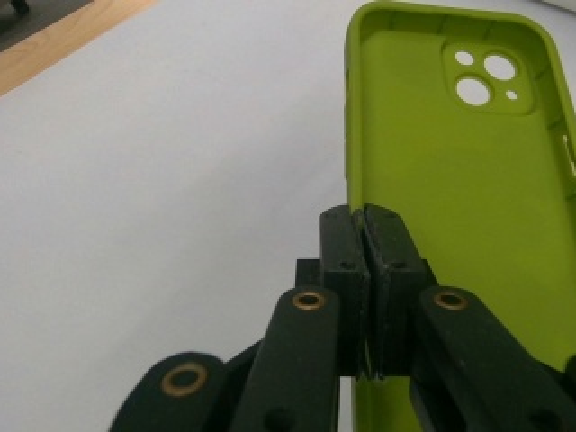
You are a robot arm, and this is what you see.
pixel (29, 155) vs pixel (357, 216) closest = Pixel (357, 216).
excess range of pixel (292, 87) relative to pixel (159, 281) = 2.5 in.
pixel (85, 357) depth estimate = 8.0 in.
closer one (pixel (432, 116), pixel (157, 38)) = Pixel (432, 116).
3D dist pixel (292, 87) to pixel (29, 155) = 7.4 in.
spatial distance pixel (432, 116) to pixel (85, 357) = 7.8 in.
